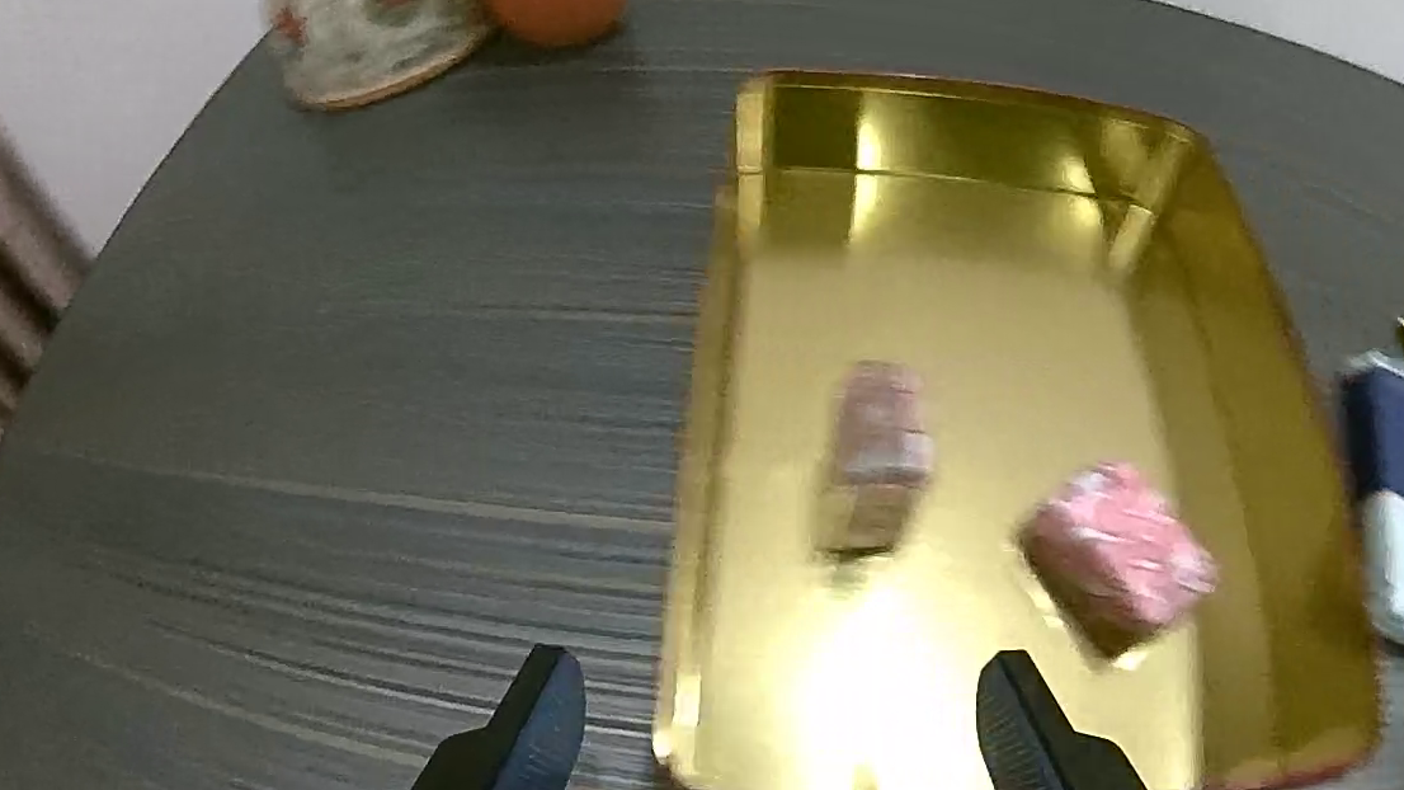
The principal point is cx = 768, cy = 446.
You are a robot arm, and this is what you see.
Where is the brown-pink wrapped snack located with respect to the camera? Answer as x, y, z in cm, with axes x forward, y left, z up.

(17.9, -2.4, -0.1)

